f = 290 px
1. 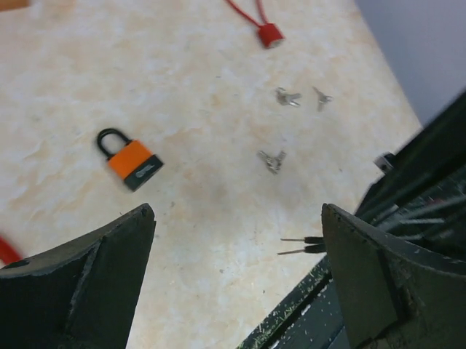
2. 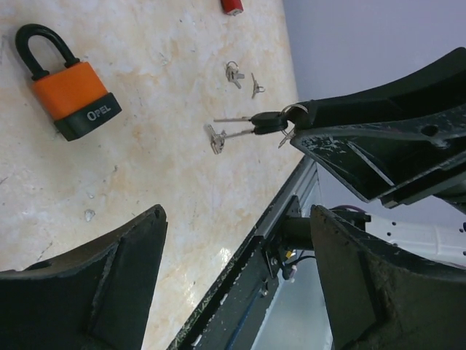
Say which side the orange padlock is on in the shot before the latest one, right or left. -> left
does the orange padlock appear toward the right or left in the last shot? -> left
